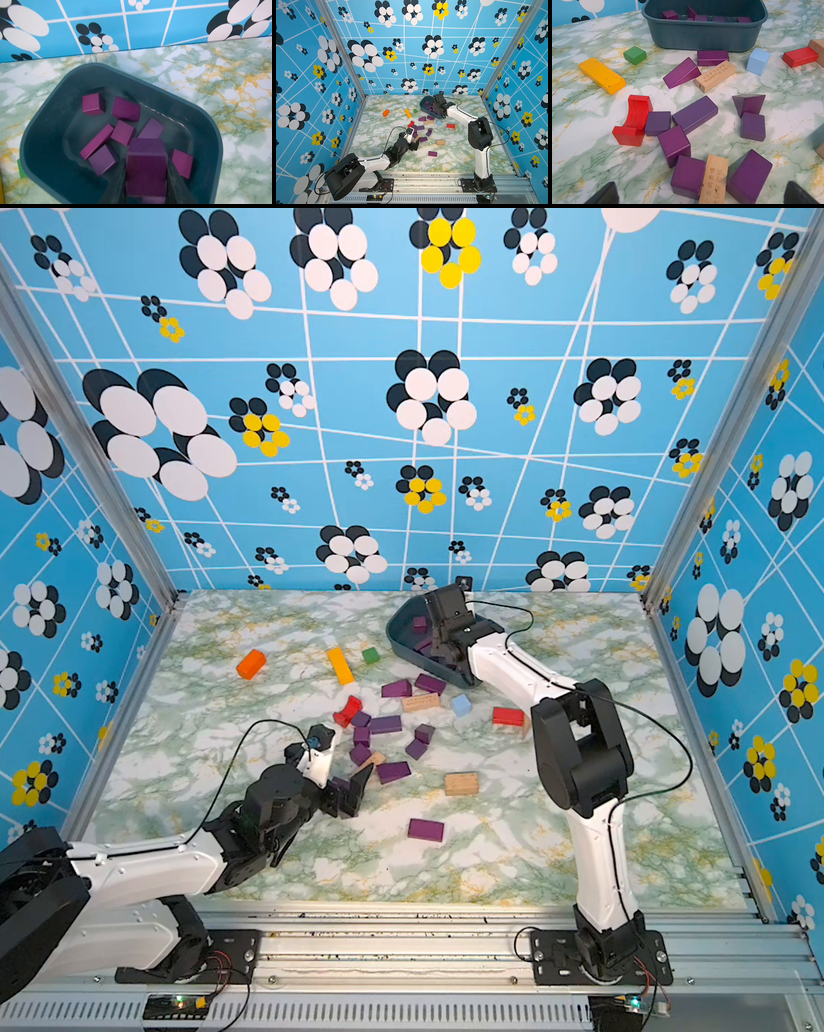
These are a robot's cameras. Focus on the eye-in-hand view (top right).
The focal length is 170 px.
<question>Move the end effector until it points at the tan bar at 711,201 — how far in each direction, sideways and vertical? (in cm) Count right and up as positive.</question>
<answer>1.4, -7.9</answer>
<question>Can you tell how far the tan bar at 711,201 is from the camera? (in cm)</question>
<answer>17.0</answer>
